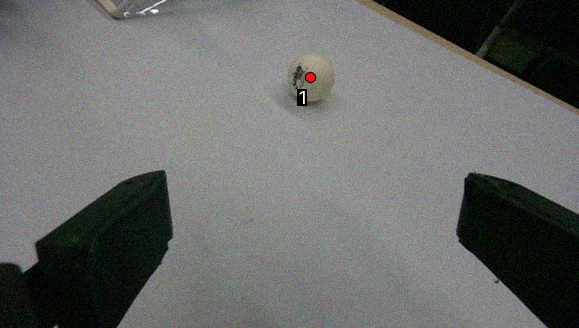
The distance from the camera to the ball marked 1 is 9 inches.
